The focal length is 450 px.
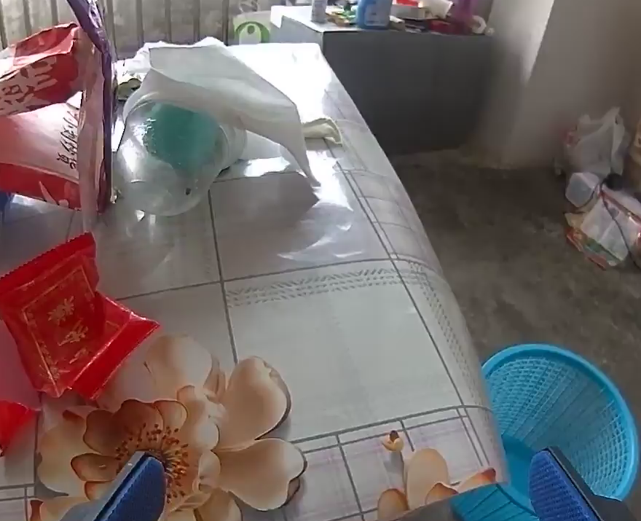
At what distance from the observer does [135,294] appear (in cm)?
21.6

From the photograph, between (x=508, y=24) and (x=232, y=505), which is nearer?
(x=232, y=505)

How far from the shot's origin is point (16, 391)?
0.511 ft

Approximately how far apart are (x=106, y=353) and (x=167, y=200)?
13.2 centimetres

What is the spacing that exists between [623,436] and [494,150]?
108.0 cm

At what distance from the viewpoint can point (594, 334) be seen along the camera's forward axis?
845 millimetres

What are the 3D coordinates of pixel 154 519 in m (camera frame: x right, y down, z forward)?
(-0.042, 0.062, 0.091)

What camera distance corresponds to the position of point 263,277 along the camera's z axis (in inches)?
9.07

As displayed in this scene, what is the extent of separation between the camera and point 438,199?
1.152 metres

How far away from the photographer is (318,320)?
0.691 ft

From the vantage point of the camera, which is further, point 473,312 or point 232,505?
point 473,312

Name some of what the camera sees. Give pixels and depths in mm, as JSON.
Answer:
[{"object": "table", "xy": [339, 307], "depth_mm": 219}]

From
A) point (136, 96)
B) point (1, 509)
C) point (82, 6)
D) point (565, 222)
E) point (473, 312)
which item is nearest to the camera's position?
point (1, 509)

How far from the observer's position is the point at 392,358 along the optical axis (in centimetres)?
19.7

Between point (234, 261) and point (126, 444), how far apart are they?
0.114 m

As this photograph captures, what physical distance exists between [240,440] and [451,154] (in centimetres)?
133.5

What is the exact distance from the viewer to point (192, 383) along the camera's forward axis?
0.584 ft

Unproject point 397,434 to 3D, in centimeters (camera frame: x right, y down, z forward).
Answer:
(3.1, 7.0, 16.9)
